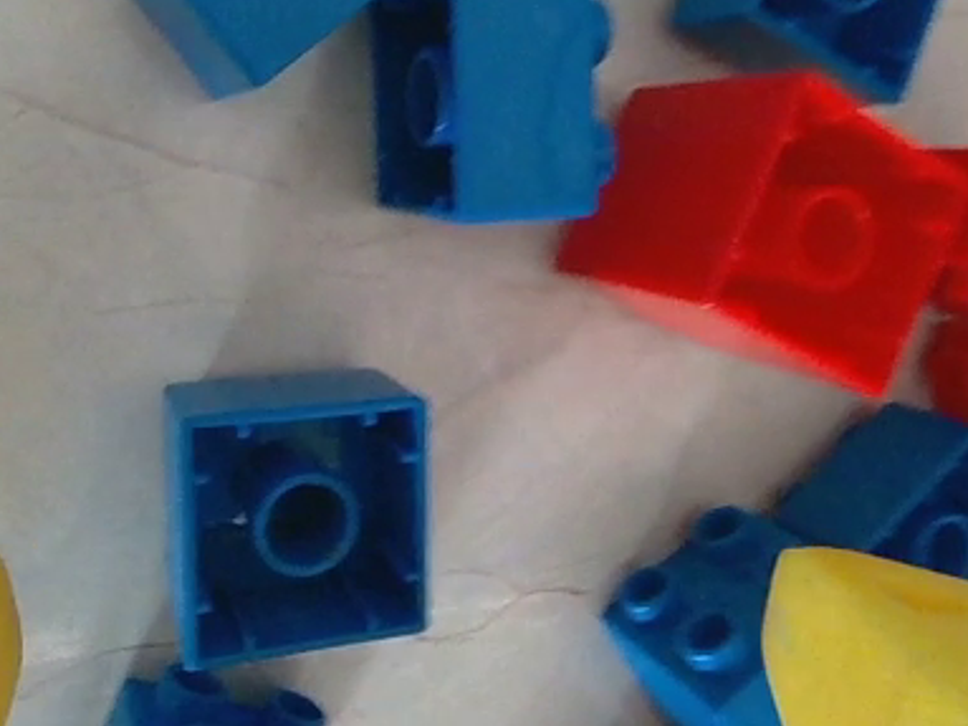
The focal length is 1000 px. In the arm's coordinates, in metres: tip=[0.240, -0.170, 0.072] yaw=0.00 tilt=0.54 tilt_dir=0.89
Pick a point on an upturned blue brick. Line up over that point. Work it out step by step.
Upturned blue brick: at (296, 509)
Where the gripper would land: (294, 501)
Error right in the image ~ 0.002 m
Error up in the image ~ -0.003 m
Image right, in the arm's axes = (cos(yaw), sin(yaw)) = (cos(0.00), sin(0.00)) = (1.000, 0.000)
Image up, in the arm's axes = (-sin(yaw), cos(yaw)) = (0.000, 1.000)
Move = error right * image right + error up * image up = 0.002 * (1.000, 0.000) + (-0.003) * (0.000, 1.000) = (0.002, -0.003) m
Target = tip + move = (0.240, -0.170) + (0.002, -0.003) = (0.242, -0.173) m
Distance to move = sqrt(0.002**2 + (-0.003)**2) = 0.004 m
Lined up before the move (within 0.02 m)? 0.004 < 0.02, so yes
